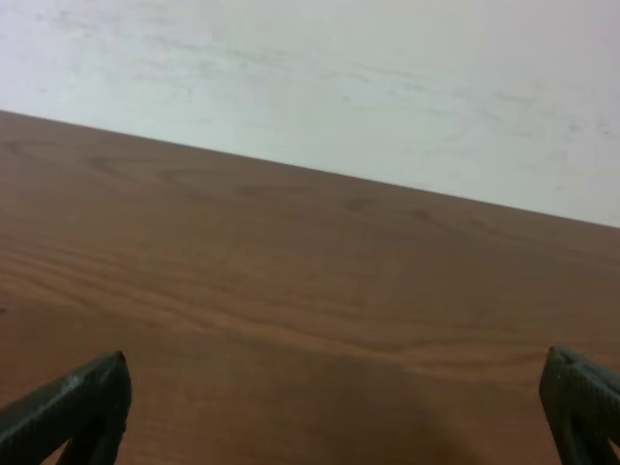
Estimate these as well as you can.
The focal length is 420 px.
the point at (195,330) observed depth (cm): 32.0
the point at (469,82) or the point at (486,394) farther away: point at (469,82)
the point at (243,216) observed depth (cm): 46.8
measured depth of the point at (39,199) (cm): 44.1
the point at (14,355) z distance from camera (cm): 28.2
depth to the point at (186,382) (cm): 28.0
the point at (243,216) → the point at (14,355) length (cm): 24.2
